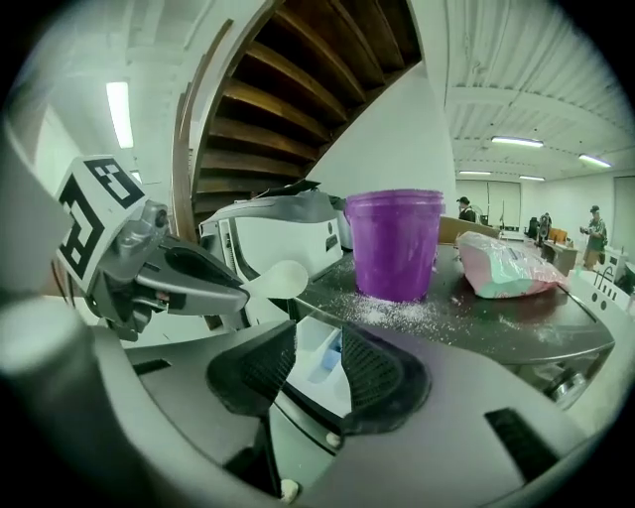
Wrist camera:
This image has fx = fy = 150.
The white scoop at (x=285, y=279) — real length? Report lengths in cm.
5.9

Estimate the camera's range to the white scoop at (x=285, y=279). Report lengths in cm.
16.7

